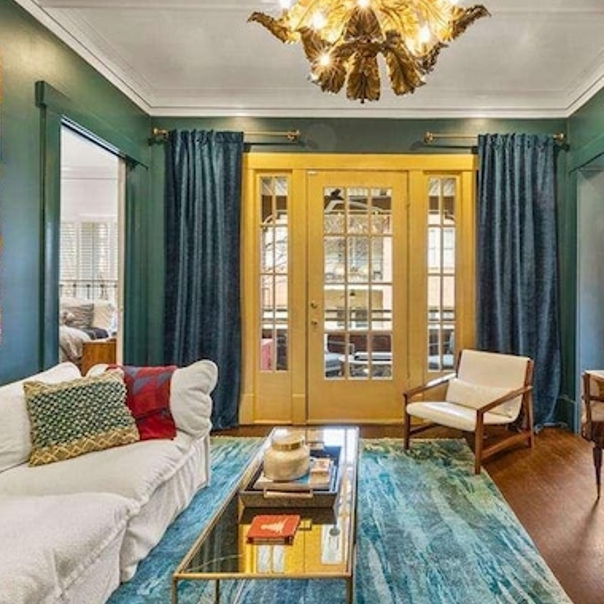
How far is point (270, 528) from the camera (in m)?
1.795
